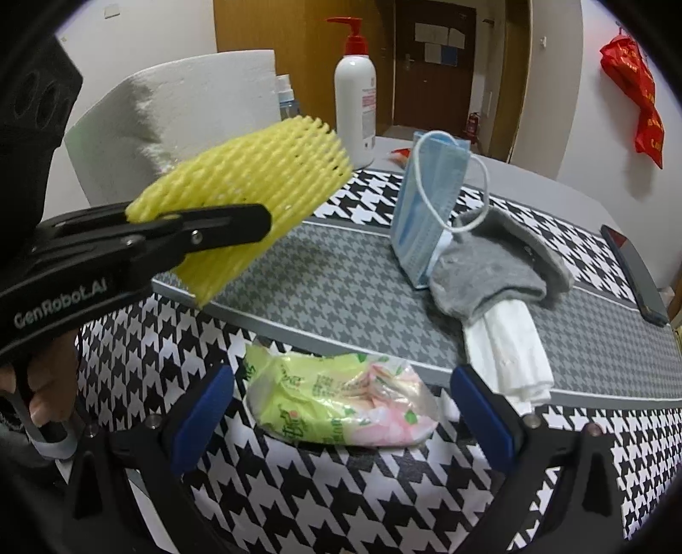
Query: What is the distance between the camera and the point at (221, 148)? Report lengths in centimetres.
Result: ~9.8 centimetres
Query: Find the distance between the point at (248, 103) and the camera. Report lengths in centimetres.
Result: ~17.8 centimetres
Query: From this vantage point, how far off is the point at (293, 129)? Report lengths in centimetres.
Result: ~11.7 centimetres
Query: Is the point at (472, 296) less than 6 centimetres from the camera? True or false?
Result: false
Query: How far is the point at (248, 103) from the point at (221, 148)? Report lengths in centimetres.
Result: ~13.2 centimetres
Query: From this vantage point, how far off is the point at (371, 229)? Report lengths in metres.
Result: ~0.216 metres
